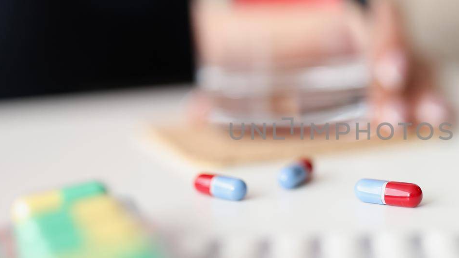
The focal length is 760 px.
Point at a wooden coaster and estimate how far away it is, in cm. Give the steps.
Pixel: (246, 147)
Edge pixels: (149, 135), (402, 140)
Span in pixels = sqrt((402 - 149)^2 + (140 - 135)^2) = 253 px
Actual span: about 9.3 cm
Depth = focal length * actual span / span in pixels = 760 * 9.3 / 253 = 27.9 cm
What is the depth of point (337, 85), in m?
0.295
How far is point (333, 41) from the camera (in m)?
0.296
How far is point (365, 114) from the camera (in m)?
0.294
